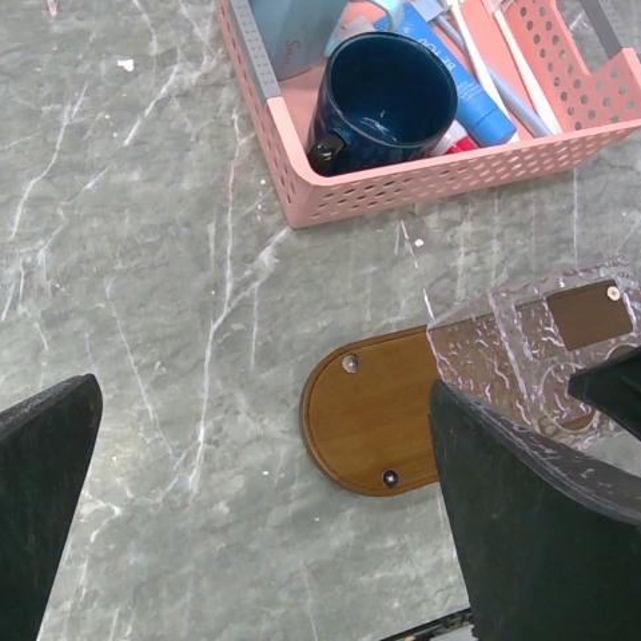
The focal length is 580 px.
If the camera swivels sideways, in which direction, right or left, is the blue toothpaste tube lost before it is ever centred?
Left.
Which side of the image centre has room free of the blue toothpaste tube, left or right?
Left.
To place a caption next to the dark-blue mug outside the gap between the dark-blue mug and the gripper, should it sit to the right or left of the dark-blue mug?
Right.
